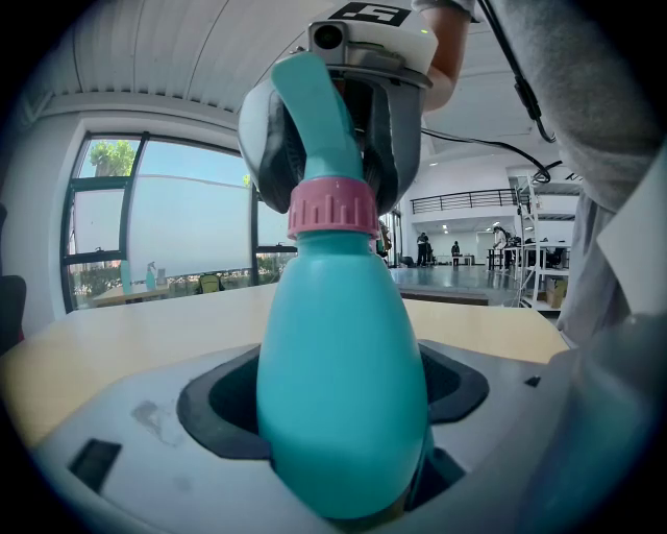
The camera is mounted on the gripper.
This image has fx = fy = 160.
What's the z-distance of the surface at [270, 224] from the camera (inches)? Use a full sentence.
Measured from the camera, the surface at [270, 224] is 98.5in away.

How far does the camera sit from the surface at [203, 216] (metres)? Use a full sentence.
The surface at [203, 216] is at a depth of 1.739m.

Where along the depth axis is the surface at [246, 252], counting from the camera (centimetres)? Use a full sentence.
The z-distance from the camera to the surface at [246, 252] is 224.0cm.

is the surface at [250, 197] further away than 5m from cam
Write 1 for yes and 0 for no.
0

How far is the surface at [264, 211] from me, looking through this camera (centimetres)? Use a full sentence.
The depth of the surface at [264, 211] is 239.1cm.

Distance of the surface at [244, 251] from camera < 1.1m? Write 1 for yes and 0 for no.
0

